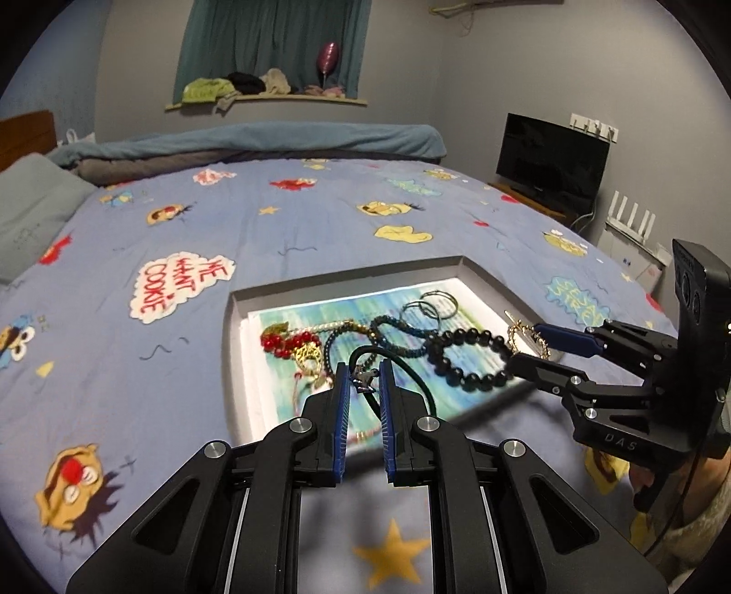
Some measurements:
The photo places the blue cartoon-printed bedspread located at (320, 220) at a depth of 497 millimeters.
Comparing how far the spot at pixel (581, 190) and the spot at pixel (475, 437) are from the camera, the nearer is the spot at pixel (475, 437).
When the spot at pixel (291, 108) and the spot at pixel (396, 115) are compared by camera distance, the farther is the spot at pixel (396, 115).
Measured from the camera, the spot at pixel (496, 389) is 221 millimeters away.
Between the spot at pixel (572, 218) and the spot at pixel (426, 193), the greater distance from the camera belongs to the spot at pixel (572, 218).
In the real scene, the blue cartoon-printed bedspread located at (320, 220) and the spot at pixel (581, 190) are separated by 1389 millimeters, point to point.
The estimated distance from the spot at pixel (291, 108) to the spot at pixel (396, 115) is 930 millimeters.
